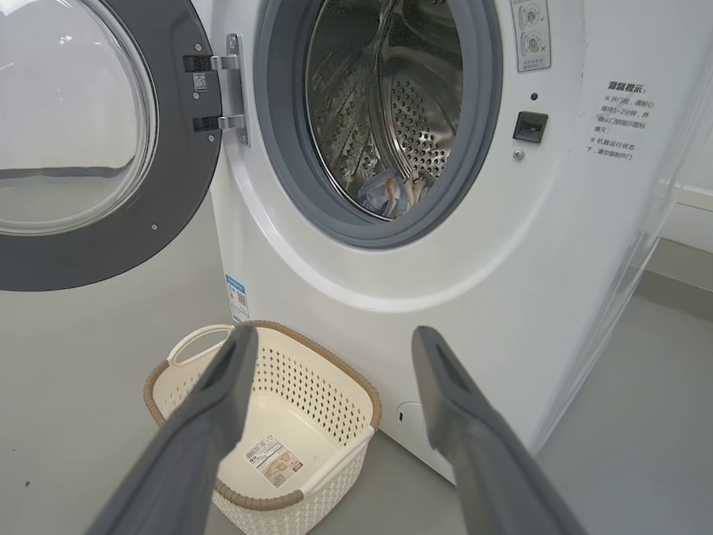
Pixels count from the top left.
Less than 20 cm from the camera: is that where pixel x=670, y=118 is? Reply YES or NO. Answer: NO
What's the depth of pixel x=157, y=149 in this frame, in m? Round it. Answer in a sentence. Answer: The range from the camera to pixel x=157, y=149 is 0.47 m.
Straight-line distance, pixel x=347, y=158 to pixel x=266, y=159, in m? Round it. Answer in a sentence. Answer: In the real scene, pixel x=347, y=158 and pixel x=266, y=159 are separated by 0.15 m, point to point.
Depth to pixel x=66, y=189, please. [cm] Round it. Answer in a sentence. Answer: Relative to the camera, pixel x=66, y=189 sits at a depth of 42 cm.
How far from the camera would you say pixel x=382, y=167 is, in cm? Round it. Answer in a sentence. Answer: Looking through the camera, pixel x=382, y=167 is about 64 cm away.
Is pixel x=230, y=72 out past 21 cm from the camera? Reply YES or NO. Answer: YES
